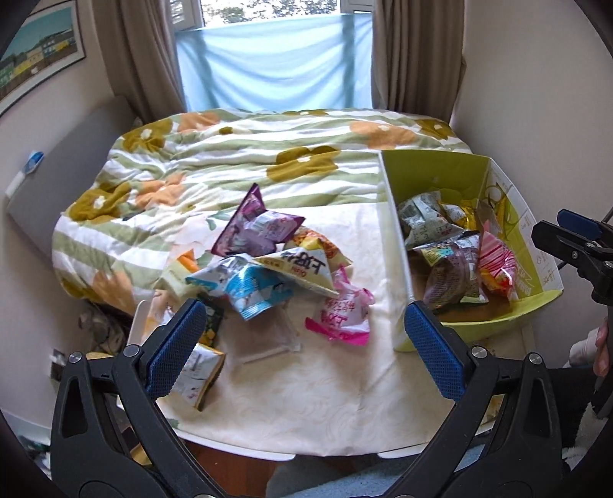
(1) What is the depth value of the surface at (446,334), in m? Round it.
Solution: 0.08 m.
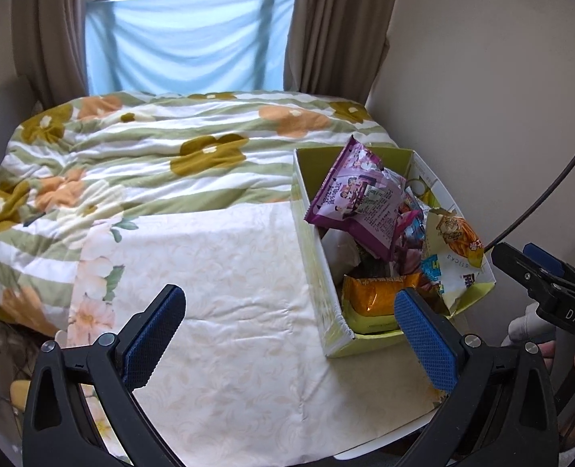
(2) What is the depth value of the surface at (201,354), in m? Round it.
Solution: 0.30 m.
